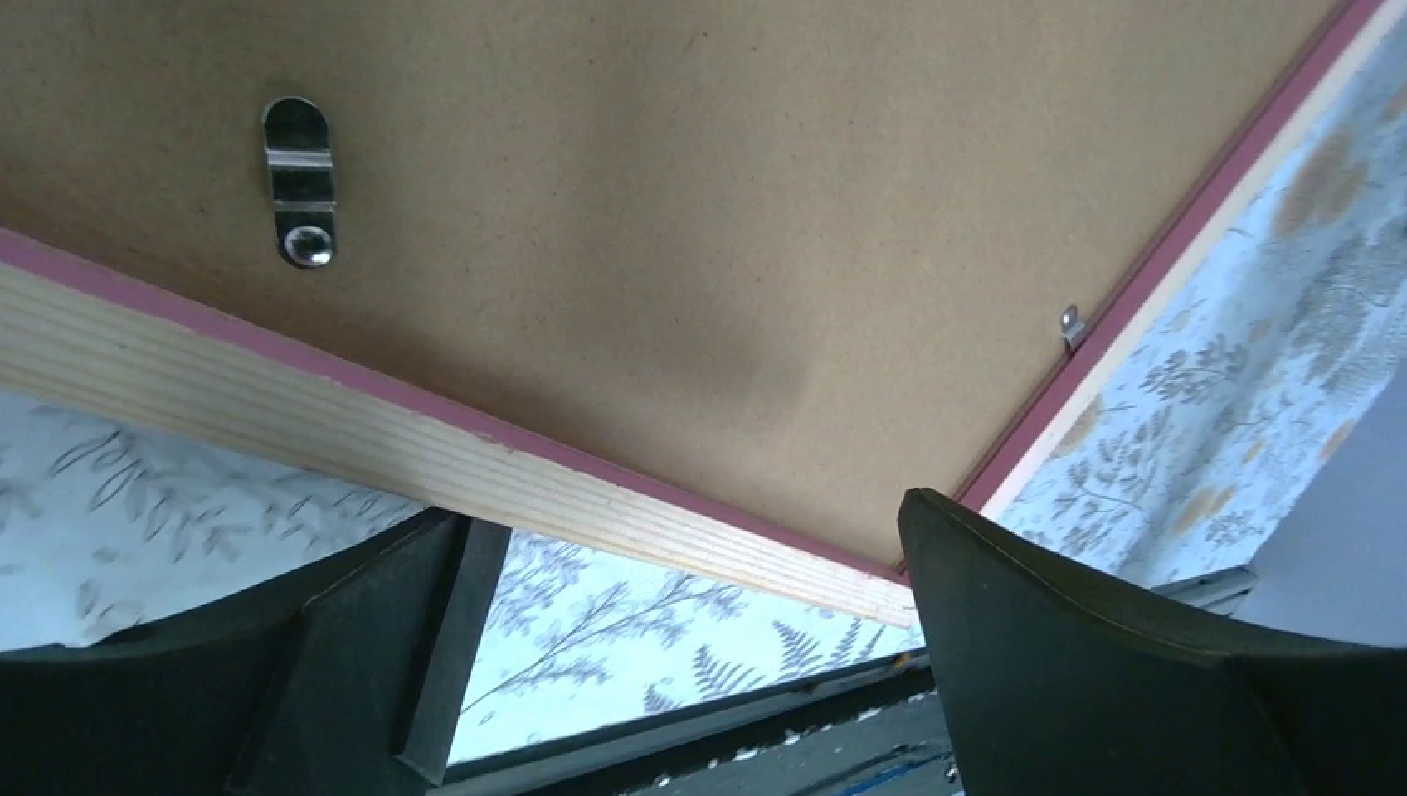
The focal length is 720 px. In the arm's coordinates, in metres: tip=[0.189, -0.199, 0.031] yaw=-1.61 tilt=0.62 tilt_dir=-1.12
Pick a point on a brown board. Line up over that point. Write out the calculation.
Brown board: pixel (730, 224)
Where the gripper would land: (645, 440)
Offset right in the picture ≈ 0.022 m
Offset up in the picture ≈ 0.047 m
Picture right, in the arm's axes = (cos(yaw), sin(yaw)) = (cos(-1.61), sin(-1.61)) = (-0.039, -0.999)
Picture up, in the arm's axes = (-sin(yaw), cos(yaw)) = (0.999, -0.039)
Move = offset right × picture right + offset up × picture up = 0.022 × (-0.039, -0.999) + 0.047 × (0.999, -0.039) = (0.046, -0.024) m
New position = tip + move = (0.189, -0.199) + (0.046, -0.024) = (0.235, -0.223) m
Distance to move = √(0.046² + (-0.024)²) = 0.052 m
Lined up before moving (within 0.02 m)? 0.052 ≥ 0.02, so no
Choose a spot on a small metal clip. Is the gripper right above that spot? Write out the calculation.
Small metal clip: pixel (1072, 324)
Where the gripper would land: (645, 440)
Offset right in the picture ≈ 0.143 m
Offset up in the picture ≈ -0.003 m
Picture right, in the arm's axes = (cos(yaw), sin(yaw)) = (cos(-1.61), sin(-1.61)) = (-0.039, -0.999)
Picture up, in the arm's axes = (-sin(yaw), cos(yaw)) = (0.999, -0.039)
Move = offset right × picture right + offset up × picture up = 0.143 × (-0.039, -0.999) + (-0.003) × (0.999, -0.039) = (-0.009, -0.143) m
New position = tip + move = (0.189, -0.199) + (-0.009, -0.143) = (0.180, -0.342) m
Distance to move = √((-0.009)² + (-0.143)²) = 0.143 m
Lined up (within 0.02 m)? 0.143 ≥ 0.02, so no
